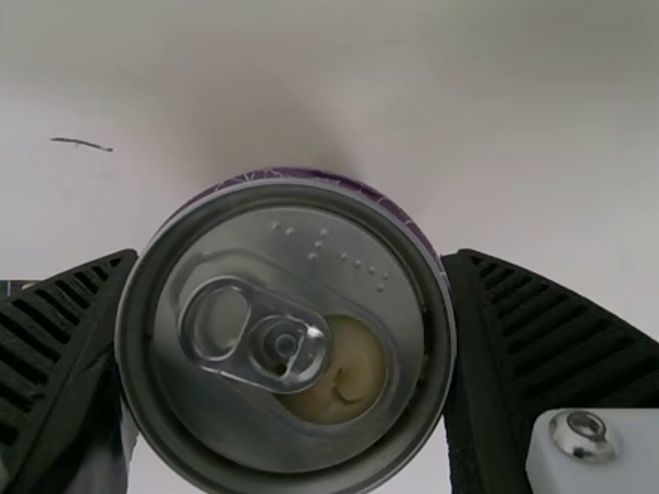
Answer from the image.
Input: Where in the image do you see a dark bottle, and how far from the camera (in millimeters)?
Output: Not found.
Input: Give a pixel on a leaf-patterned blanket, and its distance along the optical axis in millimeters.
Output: Not in view.
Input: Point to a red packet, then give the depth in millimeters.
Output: Red packet not found.
